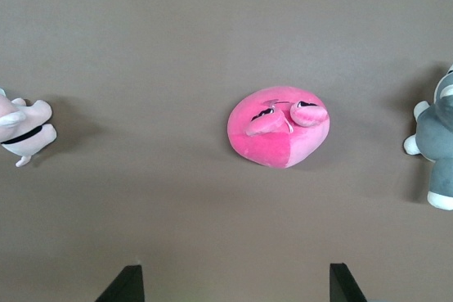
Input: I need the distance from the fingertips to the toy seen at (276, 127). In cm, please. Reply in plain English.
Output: Approximately 33.3cm.
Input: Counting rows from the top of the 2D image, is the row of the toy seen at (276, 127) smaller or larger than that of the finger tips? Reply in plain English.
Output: The row number is smaller for the toy seen at (276, 127).
